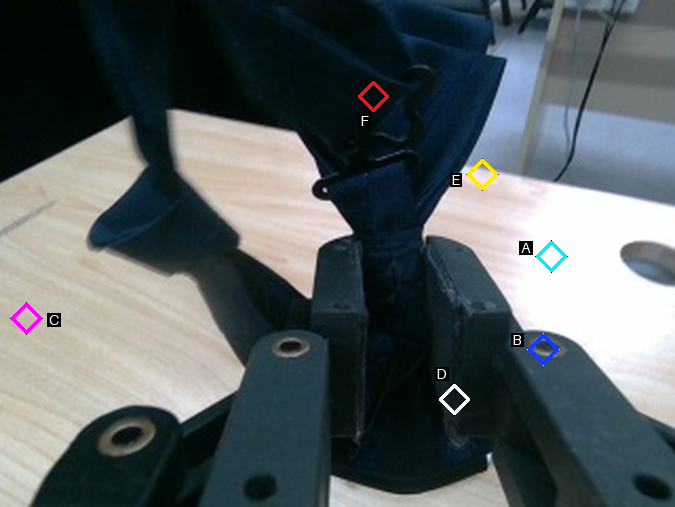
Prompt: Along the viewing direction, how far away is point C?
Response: 30.0 centimeters

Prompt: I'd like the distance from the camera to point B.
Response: 6.9 centimeters

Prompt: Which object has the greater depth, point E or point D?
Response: point E

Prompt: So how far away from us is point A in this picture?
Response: 32.3 centimeters

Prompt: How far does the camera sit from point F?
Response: 8.7 centimeters

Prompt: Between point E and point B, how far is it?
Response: 36.4 centimeters

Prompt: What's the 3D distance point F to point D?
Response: 5.7 centimeters

